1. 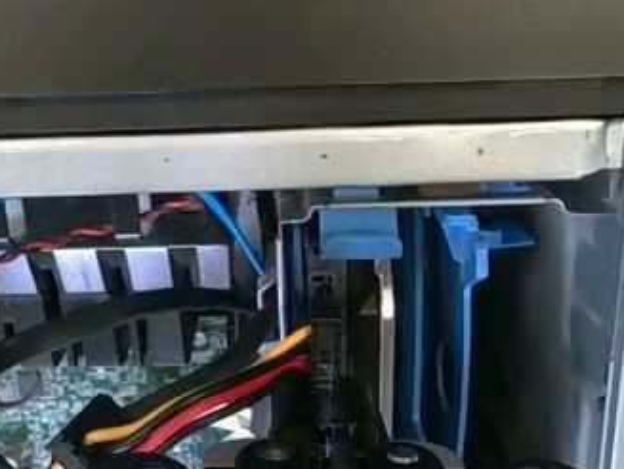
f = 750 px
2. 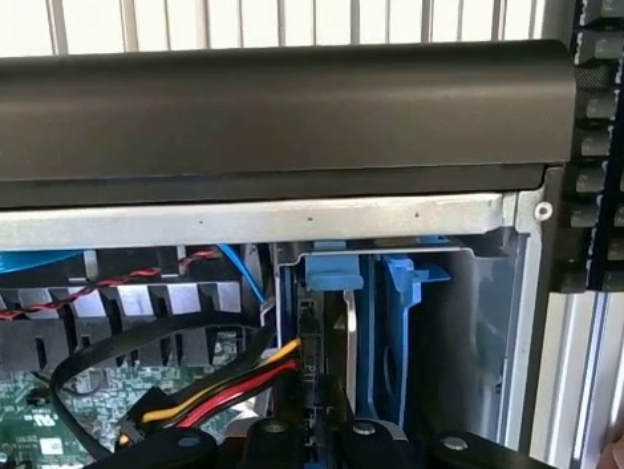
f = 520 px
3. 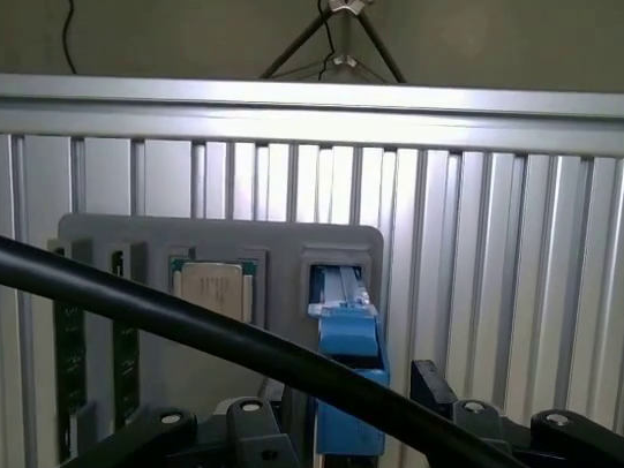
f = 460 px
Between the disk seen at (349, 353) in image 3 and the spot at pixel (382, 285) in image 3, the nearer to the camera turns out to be the disk seen at (349, 353) in image 3.
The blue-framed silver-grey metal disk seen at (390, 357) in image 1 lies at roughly 0.175 m from the camera.
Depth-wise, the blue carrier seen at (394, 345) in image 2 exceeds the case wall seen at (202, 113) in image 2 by 0.073 m.
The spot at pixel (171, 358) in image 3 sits 0.293 m from the camera.
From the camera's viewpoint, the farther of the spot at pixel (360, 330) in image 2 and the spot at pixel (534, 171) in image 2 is the spot at pixel (360, 330) in image 2.
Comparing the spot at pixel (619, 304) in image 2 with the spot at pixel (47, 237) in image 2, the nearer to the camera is the spot at pixel (47, 237) in image 2.
